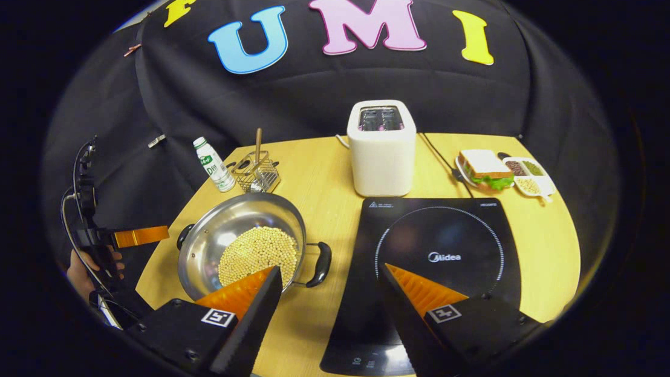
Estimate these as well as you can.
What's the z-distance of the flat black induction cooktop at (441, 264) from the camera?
Looks like 23.0 centimetres.
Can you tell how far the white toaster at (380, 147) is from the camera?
About 32.2 centimetres.
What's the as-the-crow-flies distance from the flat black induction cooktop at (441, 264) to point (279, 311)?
Roughly 26.6 centimetres.
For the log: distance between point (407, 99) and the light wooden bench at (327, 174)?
Just about 44.8 centimetres.
